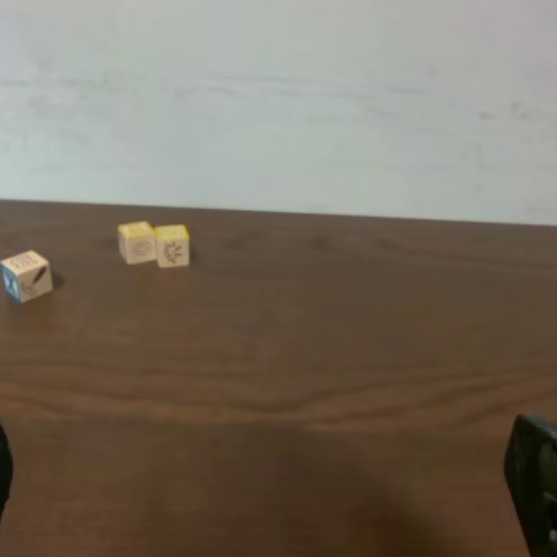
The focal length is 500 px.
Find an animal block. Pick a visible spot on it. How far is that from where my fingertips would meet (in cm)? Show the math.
Where the fingertips would meet: at (246, 460), depth ~ 9.5 cm
Animal block: at (27, 276), depth ~ 41.1 cm
Forward = object depth - fingertip depth = 41.1 - 9.5 = 31.6 cm
Right of the fingertips ~ -18.1 cm
Down from the fingertips ~ -3.5 cm
Distance = sqrt(forward**2 + right**2 + down**2) = sqrt(31.6**2 + (-18.1)**2 + (-3.5)**2) = 36.6 cm
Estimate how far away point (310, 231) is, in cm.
56.5
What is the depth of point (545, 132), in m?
0.556
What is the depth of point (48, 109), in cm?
55.0
